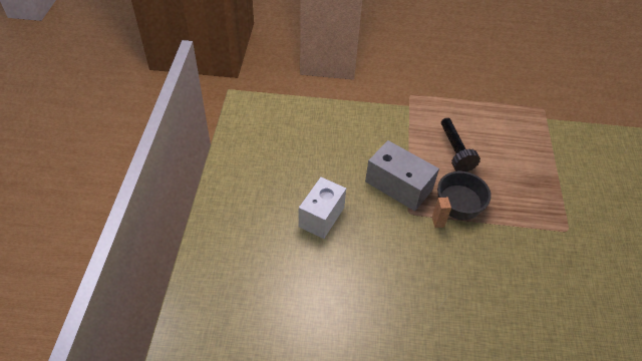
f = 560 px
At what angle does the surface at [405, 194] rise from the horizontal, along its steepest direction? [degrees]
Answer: 90°
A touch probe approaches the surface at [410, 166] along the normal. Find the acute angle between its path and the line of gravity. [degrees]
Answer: 0°
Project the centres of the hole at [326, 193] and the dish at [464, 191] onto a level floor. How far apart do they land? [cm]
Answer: 23 centimetres
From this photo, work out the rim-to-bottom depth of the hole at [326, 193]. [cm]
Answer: 1 centimetre
